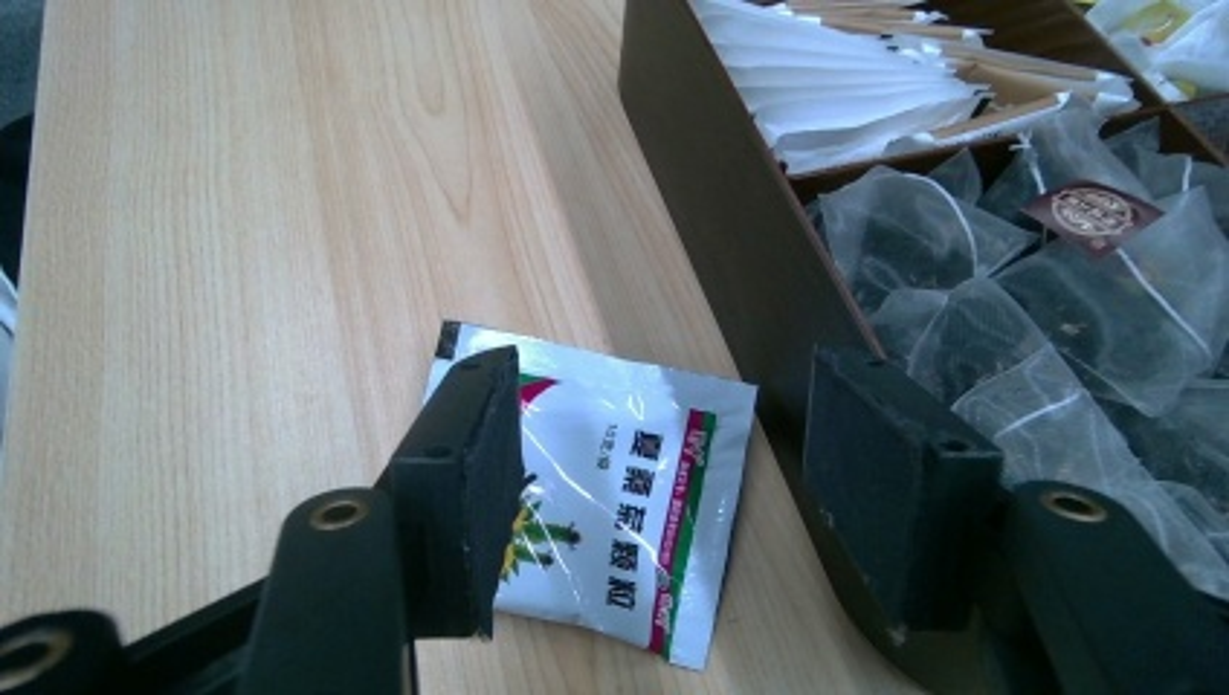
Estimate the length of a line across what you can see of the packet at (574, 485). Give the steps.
Real size ≈ 6.4 cm
Edge pixels: (546, 619), (602, 358)
Apparent size = √((602 − 546)² + (619 − 358)²) = 267 px
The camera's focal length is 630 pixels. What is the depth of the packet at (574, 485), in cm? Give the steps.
Depth = focal length × real size ÷ apparent size = 630 × 6.4 ÷ 267 = 15.1 cm
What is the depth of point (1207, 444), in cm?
12.3
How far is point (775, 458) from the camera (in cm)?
16.9
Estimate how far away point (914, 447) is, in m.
0.072
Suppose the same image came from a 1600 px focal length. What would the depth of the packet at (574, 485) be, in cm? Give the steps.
Depth = focal length × real size ÷ apparent size = 1600 × 6.4 ÷ 267 = 38.4 cm
